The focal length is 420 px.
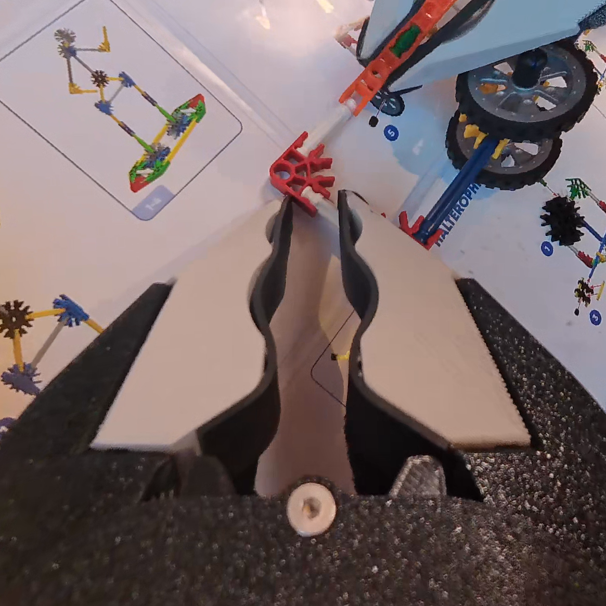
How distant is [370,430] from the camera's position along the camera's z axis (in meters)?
0.077

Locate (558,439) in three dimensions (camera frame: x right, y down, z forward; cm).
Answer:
(4.0, 2.0, 6.6)

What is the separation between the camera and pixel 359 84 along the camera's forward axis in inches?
5.95

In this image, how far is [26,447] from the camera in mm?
69

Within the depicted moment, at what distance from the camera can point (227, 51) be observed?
0.148m

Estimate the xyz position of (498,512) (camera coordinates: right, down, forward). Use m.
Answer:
(0.025, 0.026, 0.056)

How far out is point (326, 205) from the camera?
6.00 inches

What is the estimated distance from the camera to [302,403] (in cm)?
15.2

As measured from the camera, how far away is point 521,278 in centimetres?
17.8

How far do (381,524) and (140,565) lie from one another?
28 millimetres

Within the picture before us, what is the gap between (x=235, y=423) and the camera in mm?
71

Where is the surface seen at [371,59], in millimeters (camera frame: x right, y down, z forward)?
(26, -92, 144)

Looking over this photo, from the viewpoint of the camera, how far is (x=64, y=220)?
134mm
